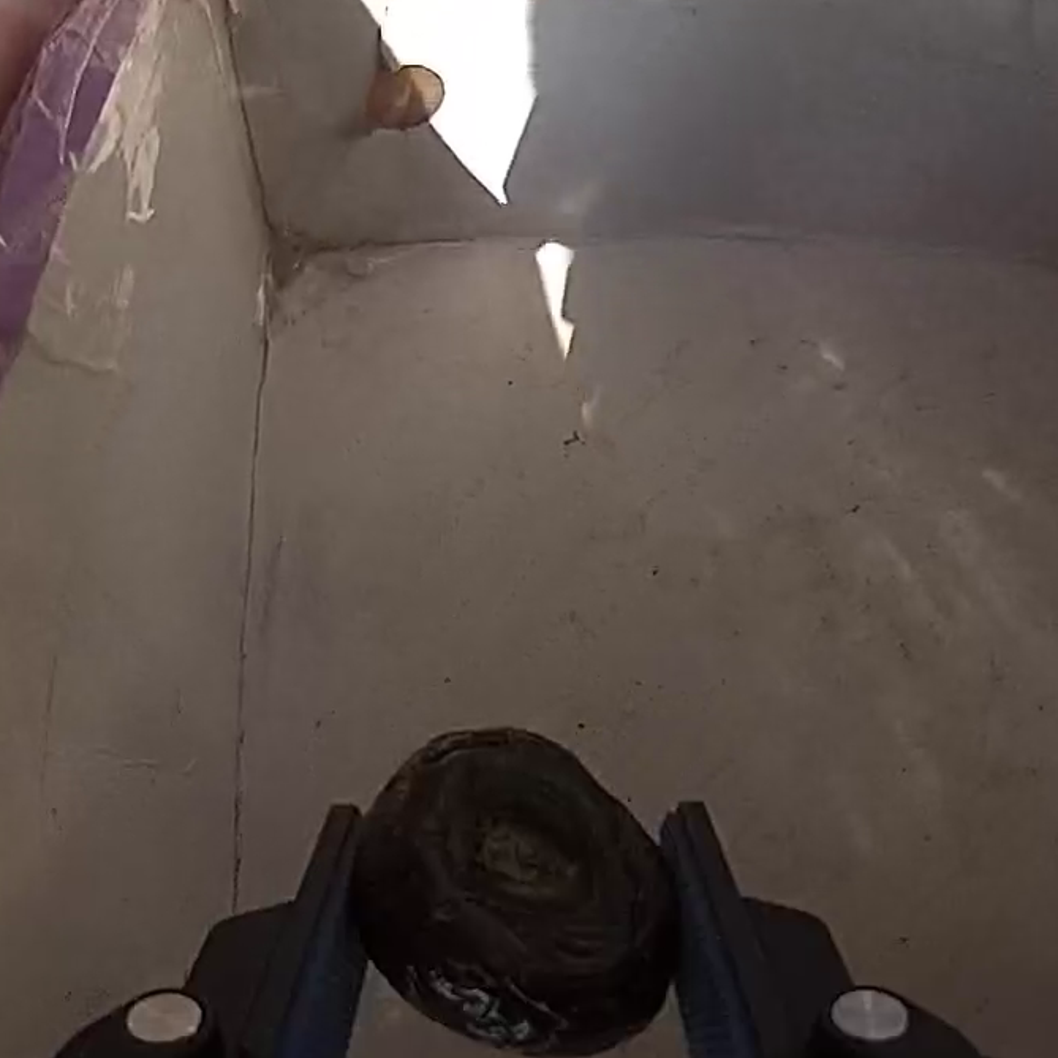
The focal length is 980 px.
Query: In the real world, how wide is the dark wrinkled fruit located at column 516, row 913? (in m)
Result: 0.041
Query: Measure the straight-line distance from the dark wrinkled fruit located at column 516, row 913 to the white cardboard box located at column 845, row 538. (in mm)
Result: 140
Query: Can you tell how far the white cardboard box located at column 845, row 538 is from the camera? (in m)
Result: 0.211
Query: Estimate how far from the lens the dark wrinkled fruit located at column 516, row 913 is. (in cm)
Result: 10.1
